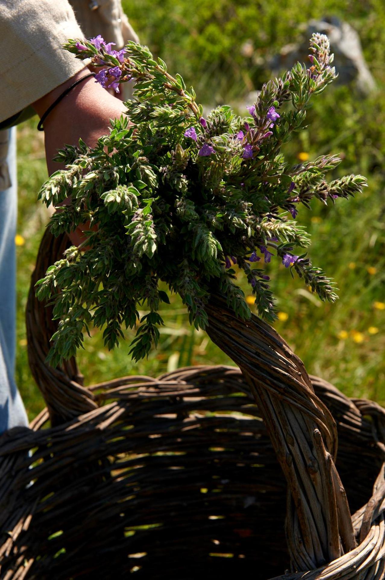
Depth order question: does the surface at (72, 459) come after the basket handle at pixel (290, 436) going away from the camera?
A: No B: Yes

B

does the camera sit more than 0.7m from the surface at (254, 433)
A: No B: Yes

B

Give the depth of the black cord bracelet relative to the camera.
A: 0.092m B: 0.187m C: 0.769m D: 0.380m

C

What depth would a depth sensor at the camera report for the surface at (57, 34)?
A: 0.763m B: 0.492m C: 1.182m

A

Find the depth of the surface at (134, 430).
A: 0.460m B: 0.978m

B

I want to know how far the basket handle at pixel (290, 436) is from the black cord bracelet at pixel (59, 99).
A: 0.341m B: 0.202m

A

Q: distance between the surface at (72, 459) and the surface at (134, 430)?
A: 0.077m B: 0.274m C: 0.146m

A

